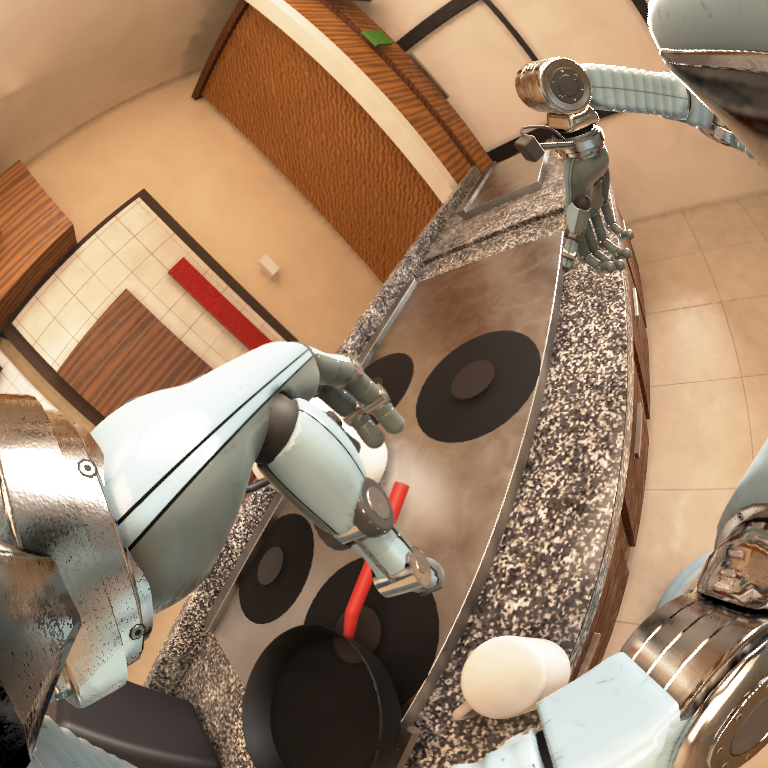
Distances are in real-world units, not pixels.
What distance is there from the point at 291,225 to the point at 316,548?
2.156 m

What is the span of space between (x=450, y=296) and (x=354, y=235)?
5.479ft

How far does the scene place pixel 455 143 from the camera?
171.2 cm

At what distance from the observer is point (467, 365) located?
639mm

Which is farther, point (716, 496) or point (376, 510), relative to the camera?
point (716, 496)

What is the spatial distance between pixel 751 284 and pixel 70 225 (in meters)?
3.360

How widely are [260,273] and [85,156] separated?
1461 millimetres

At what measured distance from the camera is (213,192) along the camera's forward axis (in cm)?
176.8

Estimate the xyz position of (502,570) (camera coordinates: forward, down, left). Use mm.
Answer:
(370, 233, -148)

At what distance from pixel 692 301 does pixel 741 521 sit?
1901 millimetres

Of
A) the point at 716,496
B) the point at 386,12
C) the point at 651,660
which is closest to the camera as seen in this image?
the point at 651,660

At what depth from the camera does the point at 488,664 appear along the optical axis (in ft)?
0.733

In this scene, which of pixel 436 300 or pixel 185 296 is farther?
pixel 185 296

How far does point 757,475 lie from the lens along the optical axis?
3.86 inches

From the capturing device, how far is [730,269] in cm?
113.5

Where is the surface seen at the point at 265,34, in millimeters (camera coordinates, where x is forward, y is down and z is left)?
(1153, -2000, 678)

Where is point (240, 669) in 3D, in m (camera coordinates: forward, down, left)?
(0.457, 0.544, 0.274)

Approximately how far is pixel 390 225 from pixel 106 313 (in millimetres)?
1756

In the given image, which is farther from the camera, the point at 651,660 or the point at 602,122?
the point at 602,122

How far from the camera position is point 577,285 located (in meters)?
0.618

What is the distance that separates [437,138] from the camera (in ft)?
5.245

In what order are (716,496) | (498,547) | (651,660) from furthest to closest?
(716,496), (498,547), (651,660)

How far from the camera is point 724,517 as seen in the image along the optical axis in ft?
0.416
